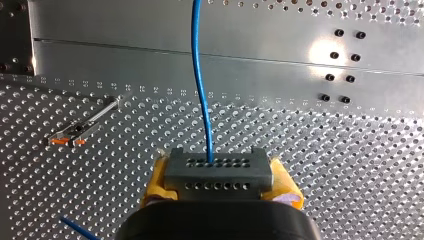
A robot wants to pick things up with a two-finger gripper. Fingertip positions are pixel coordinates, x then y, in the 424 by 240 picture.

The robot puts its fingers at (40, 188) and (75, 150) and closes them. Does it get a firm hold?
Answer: No

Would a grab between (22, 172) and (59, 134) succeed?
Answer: No

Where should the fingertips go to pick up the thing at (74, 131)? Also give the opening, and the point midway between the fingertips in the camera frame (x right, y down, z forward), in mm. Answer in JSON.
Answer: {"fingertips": [[59, 152], [95, 110]], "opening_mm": 64, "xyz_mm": [-143, 4, 318]}

